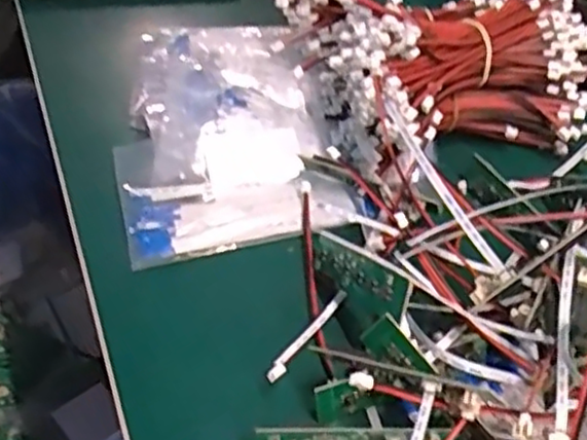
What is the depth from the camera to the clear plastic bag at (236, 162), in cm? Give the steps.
Opposite edges: (120, 203), (361, 205)
Physical size parallel to the image plane ≈ 14.0 cm
Apparent size = √((361 - 120)² + (205 - 203)²) = 241 px
Focal length ≈ 700 px
Distance = focal length · physical size / apparent size = 700 · 14.0 / 241 = 40.7 cm
